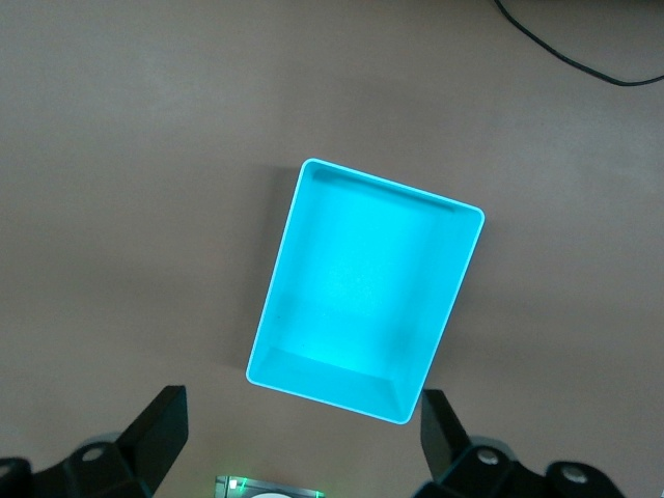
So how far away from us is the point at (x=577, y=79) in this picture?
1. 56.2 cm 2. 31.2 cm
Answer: 1
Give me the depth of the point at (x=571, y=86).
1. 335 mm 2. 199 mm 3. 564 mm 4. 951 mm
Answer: 3
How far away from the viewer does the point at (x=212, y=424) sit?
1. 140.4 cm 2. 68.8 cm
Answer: 2
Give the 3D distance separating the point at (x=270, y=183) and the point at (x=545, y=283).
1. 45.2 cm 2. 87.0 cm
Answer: 1
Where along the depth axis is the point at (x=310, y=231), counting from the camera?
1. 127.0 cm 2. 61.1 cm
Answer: 2
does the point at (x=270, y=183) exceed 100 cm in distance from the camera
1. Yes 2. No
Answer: 2
